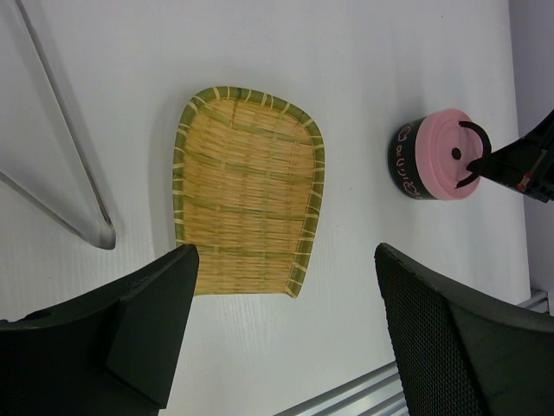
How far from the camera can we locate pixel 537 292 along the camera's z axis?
0.706m

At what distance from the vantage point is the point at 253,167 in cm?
37.3

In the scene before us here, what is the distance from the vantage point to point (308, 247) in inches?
14.76

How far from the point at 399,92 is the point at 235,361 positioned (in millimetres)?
430

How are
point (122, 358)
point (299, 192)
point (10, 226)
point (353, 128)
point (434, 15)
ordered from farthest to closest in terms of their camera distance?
point (434, 15), point (353, 128), point (299, 192), point (10, 226), point (122, 358)

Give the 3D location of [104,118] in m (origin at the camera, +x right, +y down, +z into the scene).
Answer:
(-0.162, -0.083, 0.307)

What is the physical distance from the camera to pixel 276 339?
0.390 m

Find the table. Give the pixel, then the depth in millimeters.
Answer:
(355, 269), 451 millimeters

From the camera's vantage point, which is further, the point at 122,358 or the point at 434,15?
the point at 434,15

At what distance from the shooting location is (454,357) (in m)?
0.080

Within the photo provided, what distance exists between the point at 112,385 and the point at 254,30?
0.392 meters

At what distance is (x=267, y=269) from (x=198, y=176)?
0.120m

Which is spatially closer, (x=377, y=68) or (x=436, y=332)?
(x=436, y=332)

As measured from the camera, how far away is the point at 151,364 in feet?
0.336

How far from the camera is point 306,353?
41.0 centimetres

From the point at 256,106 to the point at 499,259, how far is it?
1.805 ft

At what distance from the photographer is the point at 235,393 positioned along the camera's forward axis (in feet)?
1.190

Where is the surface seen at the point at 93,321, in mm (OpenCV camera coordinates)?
(-40, 24, 72)
